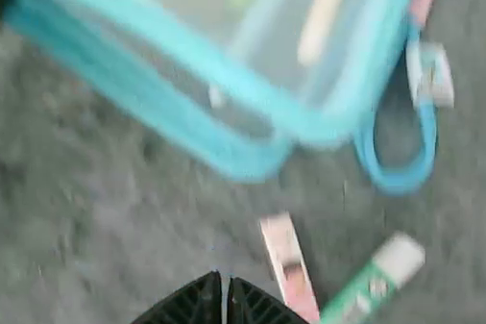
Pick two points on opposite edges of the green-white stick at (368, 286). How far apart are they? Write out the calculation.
True size ≈ 2.0 cm
Edge pixels: (356, 274), (384, 302)
Size in the image = sqrt((384 - 356)^2 + (302 - 274)^2) = 40 px
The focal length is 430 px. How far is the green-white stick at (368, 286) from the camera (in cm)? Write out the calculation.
Distance = focal length * true size / size in the image = 430 * 2.0 / 40 = 21.5 cm
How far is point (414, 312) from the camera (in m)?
0.245
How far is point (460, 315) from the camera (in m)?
0.248
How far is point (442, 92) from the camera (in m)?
0.234
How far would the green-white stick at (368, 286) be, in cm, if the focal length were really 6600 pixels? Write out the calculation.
Distance = focal length * true size / size in the image = 6600 * 2.0 / 40 = 330.0 cm
